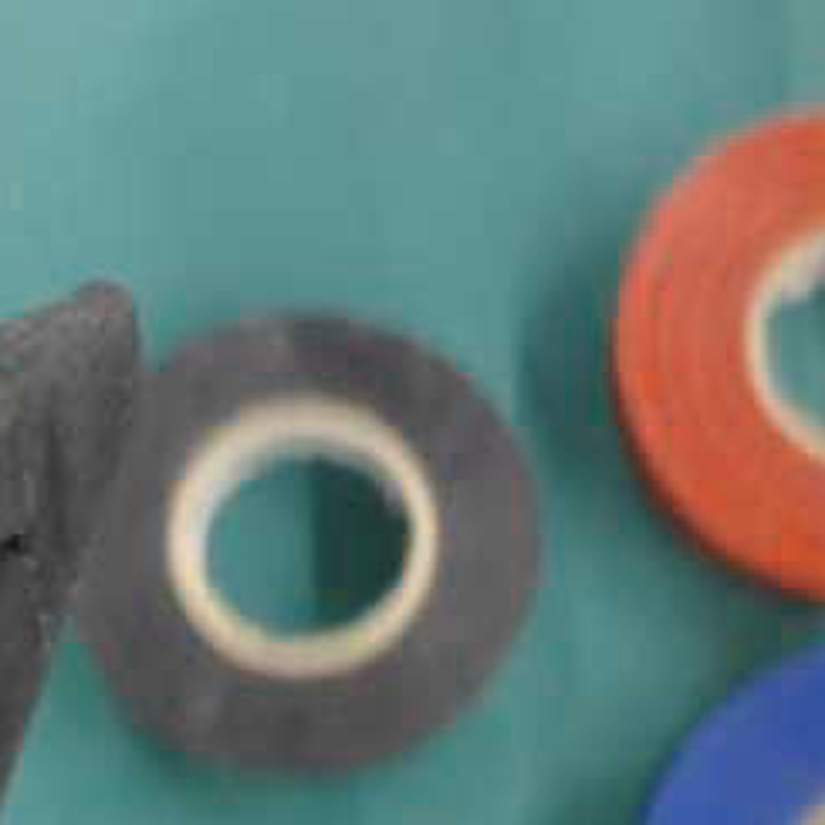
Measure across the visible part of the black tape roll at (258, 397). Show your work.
Real span: about 6.3 cm
Edge pixels: (253, 761), (384, 334)
Span in the image = sqrt((384 - 253)^2 + (761 - 334)^2) = 447 px
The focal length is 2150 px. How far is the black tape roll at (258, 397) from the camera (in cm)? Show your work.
Depth = focal length * real span / span in the image = 2150 * 6.3 / 447 = 30.3 cm
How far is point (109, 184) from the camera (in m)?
0.340
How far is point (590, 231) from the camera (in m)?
0.341
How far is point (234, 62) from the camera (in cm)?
34.7
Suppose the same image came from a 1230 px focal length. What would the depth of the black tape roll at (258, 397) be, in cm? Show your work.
Depth = focal length * real span / span in the image = 1230 * 6.3 / 447 = 17.3 cm
